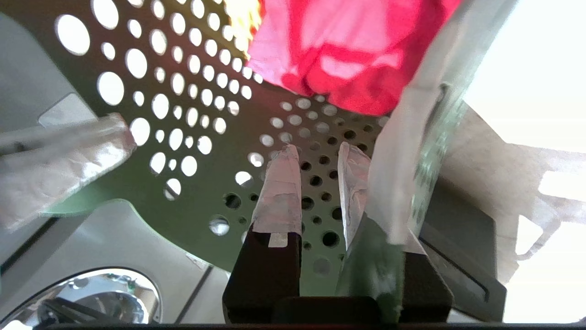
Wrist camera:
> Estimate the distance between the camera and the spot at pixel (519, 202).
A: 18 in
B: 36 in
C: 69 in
A
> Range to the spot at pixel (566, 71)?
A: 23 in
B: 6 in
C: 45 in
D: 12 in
D
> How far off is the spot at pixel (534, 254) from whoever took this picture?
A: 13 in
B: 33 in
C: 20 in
C
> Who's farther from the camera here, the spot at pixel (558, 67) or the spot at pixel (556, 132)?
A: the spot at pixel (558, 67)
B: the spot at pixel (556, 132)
B
